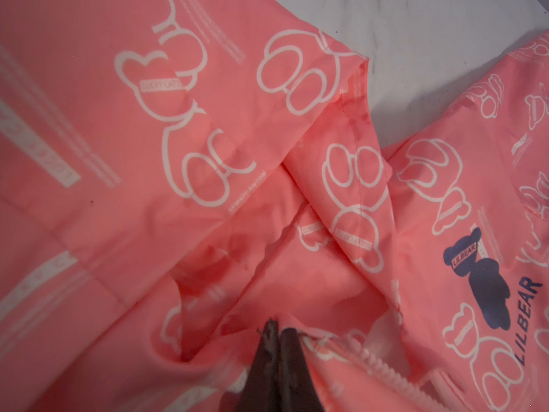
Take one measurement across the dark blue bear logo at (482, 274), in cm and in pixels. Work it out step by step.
Actual span ≈ 5.8 cm
Opposite edges: (458, 240), (509, 312)
Apparent span = √((509 - 458)² + (312 - 240)²) = 88 px
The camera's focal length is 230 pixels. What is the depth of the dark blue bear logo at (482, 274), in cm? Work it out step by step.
Depth = focal length × actual span / apparent span = 230 × 5.8 / 88 = 15.2 cm
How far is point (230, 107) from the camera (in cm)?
11.4
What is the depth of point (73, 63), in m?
0.09
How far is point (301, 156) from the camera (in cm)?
12.1
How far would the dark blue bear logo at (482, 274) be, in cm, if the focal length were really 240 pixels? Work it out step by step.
Depth = focal length × actual span / apparent span = 240 × 5.8 / 88 = 15.8 cm
